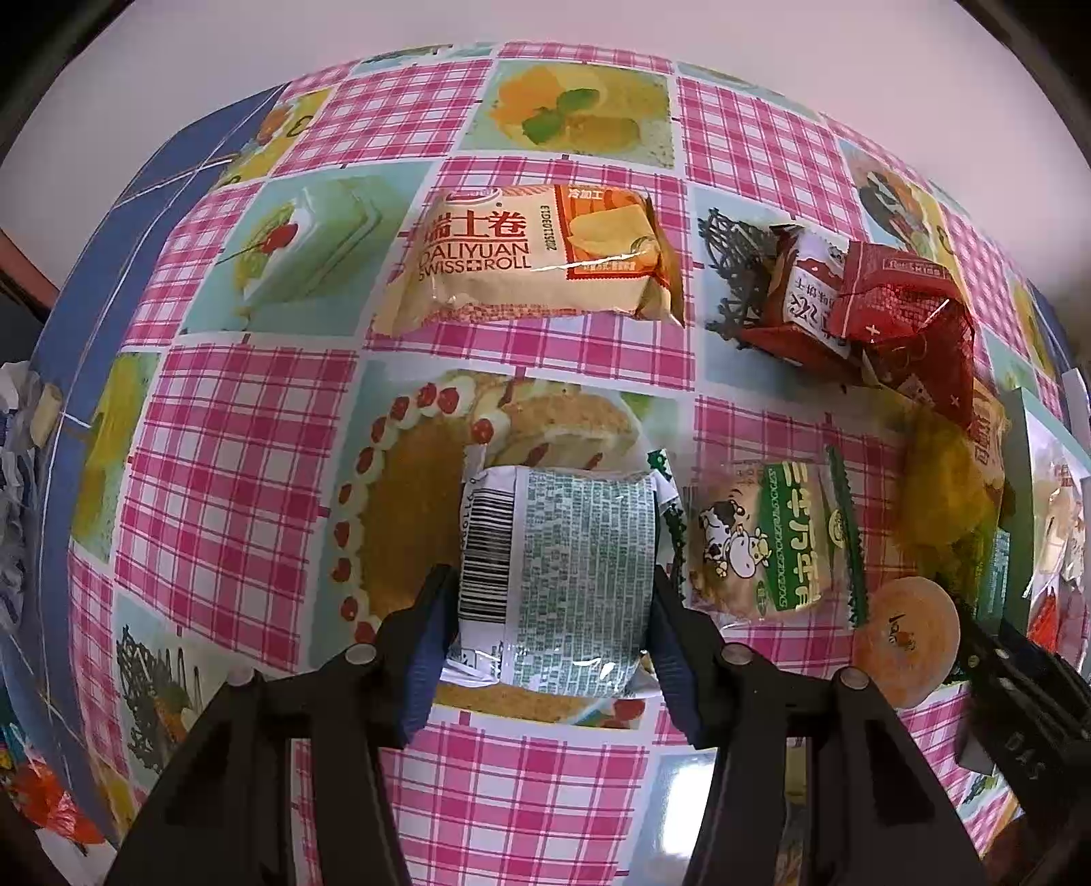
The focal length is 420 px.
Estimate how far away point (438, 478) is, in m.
0.133
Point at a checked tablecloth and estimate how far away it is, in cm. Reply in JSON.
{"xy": [232, 471], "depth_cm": 13.1}
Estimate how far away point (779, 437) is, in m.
0.138
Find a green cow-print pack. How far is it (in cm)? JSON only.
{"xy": [771, 546], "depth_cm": 10.7}
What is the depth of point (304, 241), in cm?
15.7
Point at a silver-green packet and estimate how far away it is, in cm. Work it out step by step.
Position in the image: (556, 566)
Opposite edges: (459, 574), (651, 590)
Span in the image = sqrt((651 - 459)^2 + (590 - 574)^2) = 193 px
Physical span ≈ 4.8 cm
Depth = focal length * physical span / span in the image = 420 * 4.8 / 193 = 10.4 cm
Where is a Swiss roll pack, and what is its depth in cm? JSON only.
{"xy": [532, 256], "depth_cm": 11.3}
